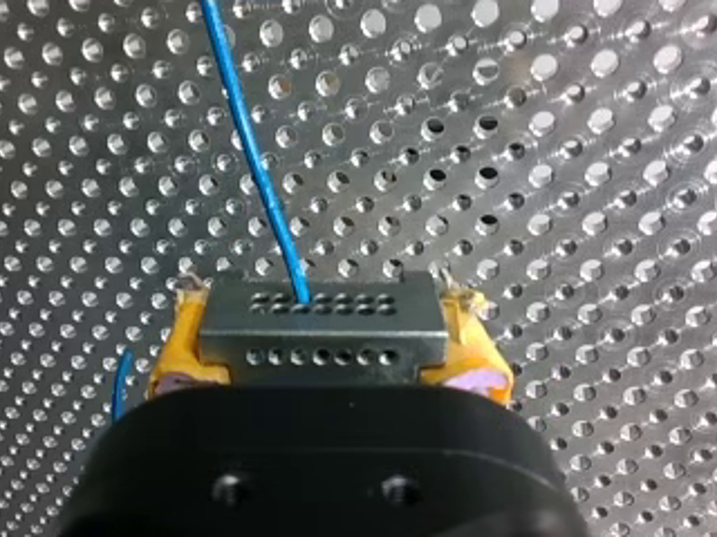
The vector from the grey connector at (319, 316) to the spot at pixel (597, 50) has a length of 0.170 m.
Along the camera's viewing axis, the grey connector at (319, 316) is 0.118 m out.
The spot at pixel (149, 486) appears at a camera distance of 0.073 m.
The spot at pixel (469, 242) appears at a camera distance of 0.279 m.
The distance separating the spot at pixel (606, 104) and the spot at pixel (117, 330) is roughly 0.249 m.
